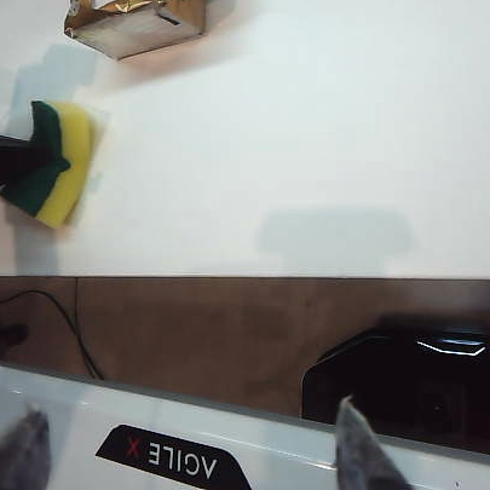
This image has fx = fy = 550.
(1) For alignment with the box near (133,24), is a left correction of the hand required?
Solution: yes
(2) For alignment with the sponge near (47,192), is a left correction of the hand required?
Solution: yes
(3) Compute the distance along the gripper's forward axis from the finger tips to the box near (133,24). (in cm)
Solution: approx. 33.8 cm
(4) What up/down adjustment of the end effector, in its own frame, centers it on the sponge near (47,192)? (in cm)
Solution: 16.2 cm down
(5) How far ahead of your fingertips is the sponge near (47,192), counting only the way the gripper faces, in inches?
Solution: approx. 13.4 in
